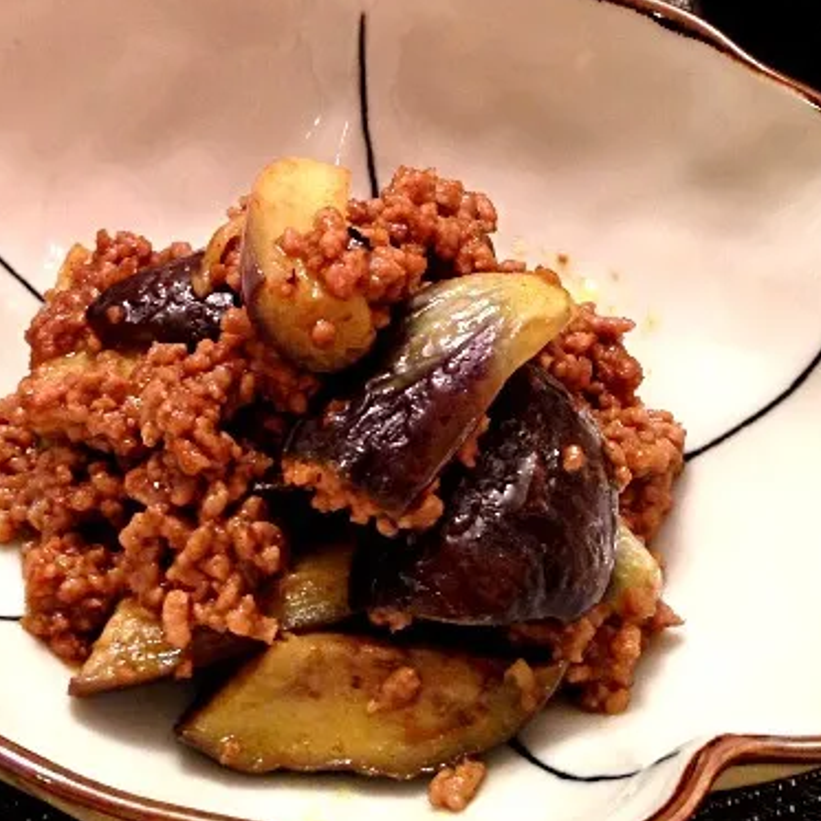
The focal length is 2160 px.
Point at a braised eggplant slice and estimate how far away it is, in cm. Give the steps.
Pixel: (342, 696)
Opposite edges: (183, 718), (557, 687)
Size in pixels = √((557 − 183)² + (718 − 687)²) = 375 px
Physical size ≈ 4.6 cm
Depth = focal length × physical size / size in pixels = 2160 × 4.6 / 375 = 26.5 cm
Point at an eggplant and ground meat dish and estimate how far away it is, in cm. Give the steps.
Pixel: (333, 478)
Opposite edges: (3, 399), (657, 564)
Size in pixels = √((657 − 3)² + (564 − 399)²) = 674 px
Physical size ≈ 8.6 cm
Depth = focal length × physical size / size in pixels = 2160 × 8.6 / 674 = 27.6 cm
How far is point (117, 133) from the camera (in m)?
0.340
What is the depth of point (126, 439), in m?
0.283
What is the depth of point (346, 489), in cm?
26.7
